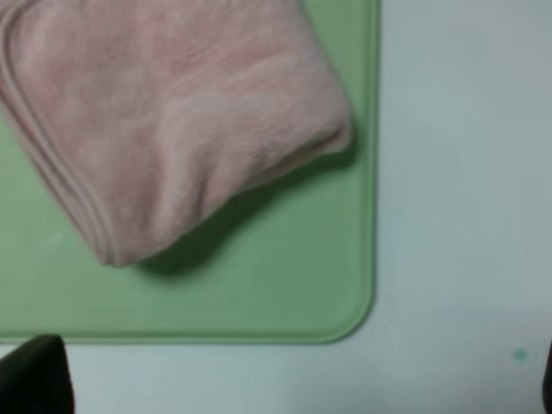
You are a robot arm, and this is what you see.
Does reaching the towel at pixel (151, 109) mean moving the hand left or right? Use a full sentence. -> The towel at pixel (151, 109) is positioned to the gripper's left.
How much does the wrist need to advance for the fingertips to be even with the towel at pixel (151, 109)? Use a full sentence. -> Depth-wise, along the approach, the towel at pixel (151, 109) lies in front of the fingers by 8.8 inches.
